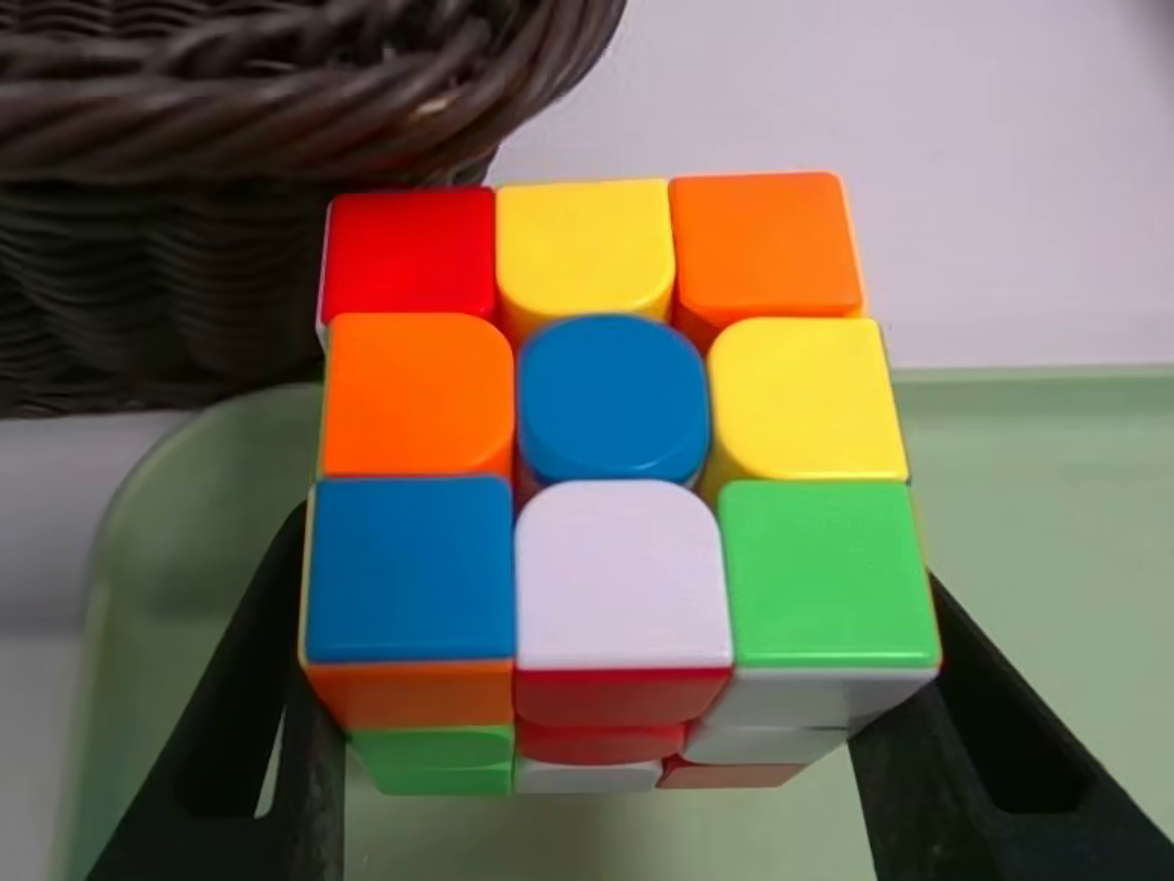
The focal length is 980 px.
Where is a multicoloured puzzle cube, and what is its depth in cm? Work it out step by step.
Location: (621, 606)
Endpoints: (312, 498), (908, 474)
Span in pixels = sqrt((908 - 312)^2 + (498 - 474)^2) = 596 px
Actual span ≈ 5.9 cm
Depth = focal length * actual span / span in pixels = 980 * 5.9 / 596 = 9.7 cm
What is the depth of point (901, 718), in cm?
10.0
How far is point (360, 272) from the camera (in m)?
0.108
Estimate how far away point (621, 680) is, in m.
0.093
